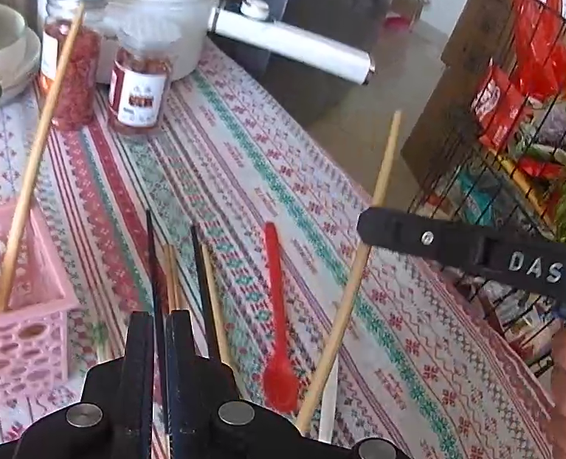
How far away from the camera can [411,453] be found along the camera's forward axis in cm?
30.0

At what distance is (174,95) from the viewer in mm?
524

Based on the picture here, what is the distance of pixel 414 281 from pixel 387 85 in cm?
149.3

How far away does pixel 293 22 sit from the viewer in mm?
699

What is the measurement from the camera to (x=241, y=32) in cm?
50.8

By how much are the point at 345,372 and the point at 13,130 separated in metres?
0.381

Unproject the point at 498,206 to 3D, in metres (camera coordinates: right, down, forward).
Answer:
(0.257, -0.023, 0.490)

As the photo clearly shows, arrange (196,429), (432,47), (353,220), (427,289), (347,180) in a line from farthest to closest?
1. (432,47)
2. (347,180)
3. (353,220)
4. (427,289)
5. (196,429)

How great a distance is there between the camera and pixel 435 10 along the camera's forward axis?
2.591 metres

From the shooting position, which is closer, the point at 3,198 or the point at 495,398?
the point at 3,198

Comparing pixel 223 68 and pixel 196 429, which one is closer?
pixel 196 429

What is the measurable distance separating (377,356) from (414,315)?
0.067 meters

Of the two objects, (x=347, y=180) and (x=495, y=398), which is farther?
(x=347, y=180)

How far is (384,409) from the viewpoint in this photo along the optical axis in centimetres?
32.4

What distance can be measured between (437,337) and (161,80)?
0.348 meters

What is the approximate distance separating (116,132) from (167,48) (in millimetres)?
115

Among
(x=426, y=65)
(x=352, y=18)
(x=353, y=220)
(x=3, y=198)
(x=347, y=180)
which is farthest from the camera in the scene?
(x=426, y=65)

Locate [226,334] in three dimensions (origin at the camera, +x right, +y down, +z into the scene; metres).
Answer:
(-0.039, 0.077, 0.325)

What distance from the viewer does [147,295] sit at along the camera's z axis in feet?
1.060

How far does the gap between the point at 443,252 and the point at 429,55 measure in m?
2.576

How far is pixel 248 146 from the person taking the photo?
501 mm

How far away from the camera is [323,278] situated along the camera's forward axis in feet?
1.320

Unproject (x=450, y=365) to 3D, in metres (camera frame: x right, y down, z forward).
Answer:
(0.155, 0.119, 0.373)
